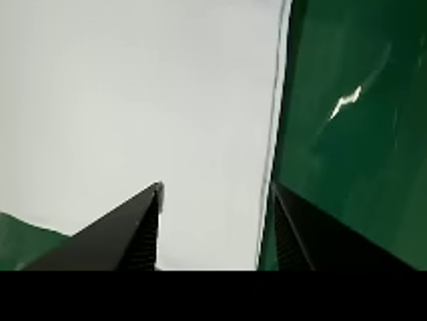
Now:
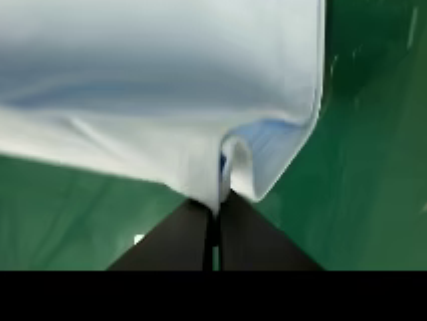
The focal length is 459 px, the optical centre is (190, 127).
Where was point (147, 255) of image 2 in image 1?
on the gripper
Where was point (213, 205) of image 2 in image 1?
on the gripper
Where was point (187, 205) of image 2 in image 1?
on the gripper
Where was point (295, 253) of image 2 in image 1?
on the gripper
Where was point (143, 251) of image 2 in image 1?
on the gripper
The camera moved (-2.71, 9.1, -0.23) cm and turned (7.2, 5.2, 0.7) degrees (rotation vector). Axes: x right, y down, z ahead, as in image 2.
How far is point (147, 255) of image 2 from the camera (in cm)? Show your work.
Same point in image 1: it moves with the camera, so can't triangulate
Depth ≈ 11.0 cm
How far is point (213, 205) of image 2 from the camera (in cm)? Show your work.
Same point in image 1: it moves with the camera, so can't triangulate
Depth ≈ 14.4 cm
